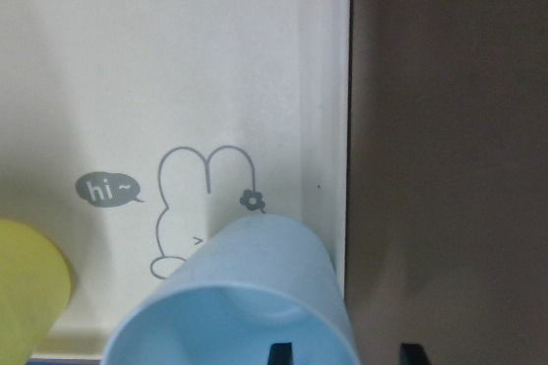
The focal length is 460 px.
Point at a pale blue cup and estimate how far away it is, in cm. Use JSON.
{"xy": [237, 334], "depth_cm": 20.1}
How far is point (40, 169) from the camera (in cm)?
19.7
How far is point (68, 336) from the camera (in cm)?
22.2
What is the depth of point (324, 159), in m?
0.190
